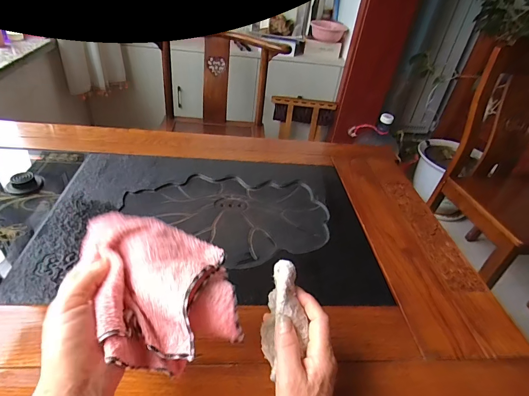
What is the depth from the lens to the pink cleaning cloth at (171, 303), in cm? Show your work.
Edge pixels: (94, 299), (237, 300)
Real span across the view ≈ 14.2 cm
Apparent span = √((237 - 94)² + (300 - 299)²) = 143 px
Focal length ≈ 330 px
Depth = focal length · real span / apparent span = 330 · 14.2 / 143 = 32.8 cm
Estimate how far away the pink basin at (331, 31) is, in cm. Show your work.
Edge pixels: (310, 25), (347, 30)
Real span across the view ≈ 18.7 cm
Apparent span = √((347 - 310)² + (30 - 25)²) = 37 px
Depth = focal length · real span / apparent span = 330 · 18.7 / 37 = 166.8 cm
